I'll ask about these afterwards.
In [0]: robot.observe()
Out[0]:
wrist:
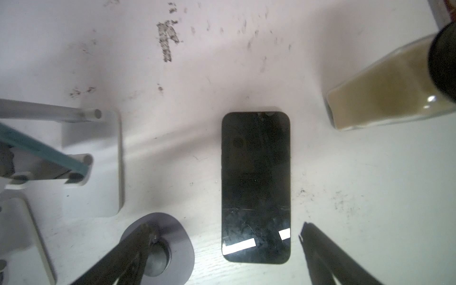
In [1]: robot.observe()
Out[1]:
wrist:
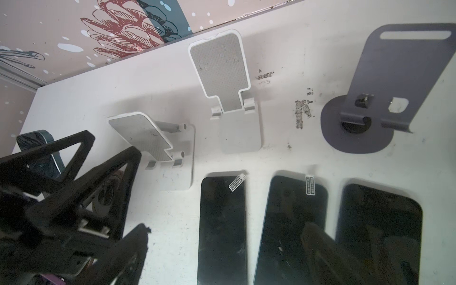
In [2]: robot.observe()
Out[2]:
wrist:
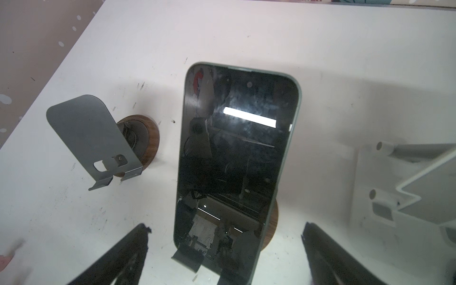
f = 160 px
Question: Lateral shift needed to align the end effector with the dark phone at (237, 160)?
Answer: right: 0.8 cm

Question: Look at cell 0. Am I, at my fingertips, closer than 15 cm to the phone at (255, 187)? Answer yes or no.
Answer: yes

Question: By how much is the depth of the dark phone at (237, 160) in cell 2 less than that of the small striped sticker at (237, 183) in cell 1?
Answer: 13.7 cm

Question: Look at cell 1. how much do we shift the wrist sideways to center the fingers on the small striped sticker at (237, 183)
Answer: right: 1.7 cm

